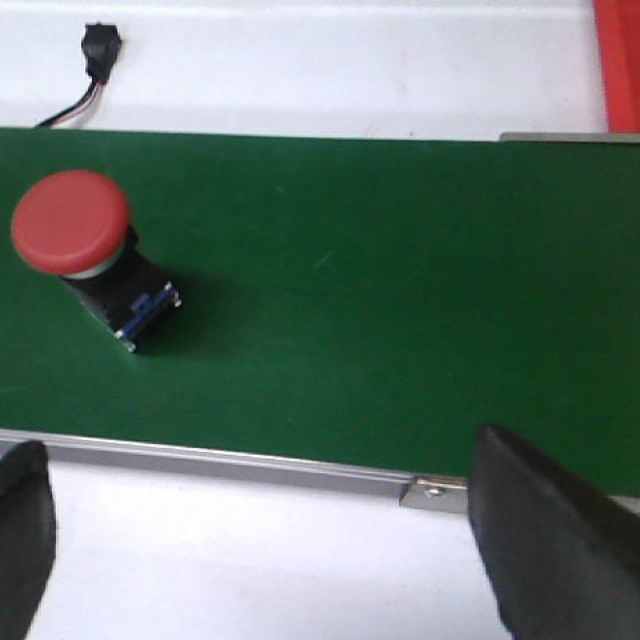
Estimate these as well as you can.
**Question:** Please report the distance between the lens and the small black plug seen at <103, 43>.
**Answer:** Approximately 420 millimetres

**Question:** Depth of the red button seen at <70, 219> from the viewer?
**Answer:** Approximately 199 millimetres

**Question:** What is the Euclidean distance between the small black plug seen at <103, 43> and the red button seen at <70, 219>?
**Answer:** Approximately 265 millimetres

